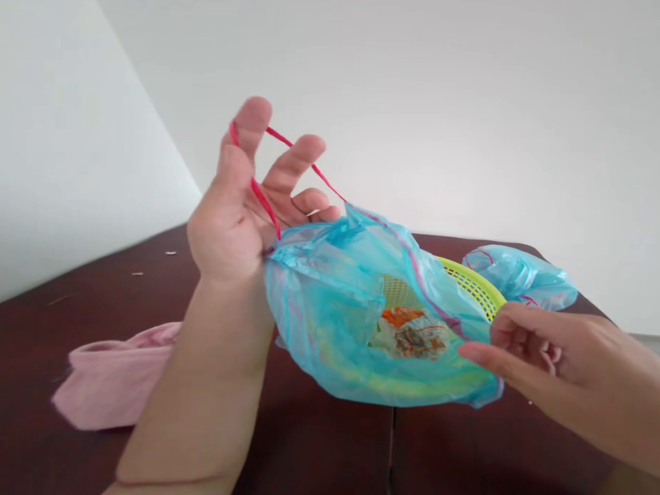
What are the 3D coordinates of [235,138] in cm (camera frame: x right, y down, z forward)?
(-6.3, -10.1, 18.1)

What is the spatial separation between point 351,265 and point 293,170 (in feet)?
0.453

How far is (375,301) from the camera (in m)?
0.292

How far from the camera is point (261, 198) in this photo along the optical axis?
0.192 m

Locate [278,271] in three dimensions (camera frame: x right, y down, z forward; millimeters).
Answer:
(-38, 25, 195)

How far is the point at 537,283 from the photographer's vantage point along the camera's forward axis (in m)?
0.338

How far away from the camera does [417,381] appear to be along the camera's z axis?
178 millimetres

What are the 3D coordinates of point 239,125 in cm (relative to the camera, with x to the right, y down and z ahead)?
(-5.9, -11.2, 17.6)

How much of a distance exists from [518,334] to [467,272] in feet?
0.532

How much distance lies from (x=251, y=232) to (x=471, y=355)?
201mm

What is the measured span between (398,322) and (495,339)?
0.516 ft

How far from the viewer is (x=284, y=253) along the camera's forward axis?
0.644 ft

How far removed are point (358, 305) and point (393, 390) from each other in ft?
0.409

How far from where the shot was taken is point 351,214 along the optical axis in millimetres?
202

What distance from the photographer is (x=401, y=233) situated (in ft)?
0.597

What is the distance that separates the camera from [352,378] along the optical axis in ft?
0.581

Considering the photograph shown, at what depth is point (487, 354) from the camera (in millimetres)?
132
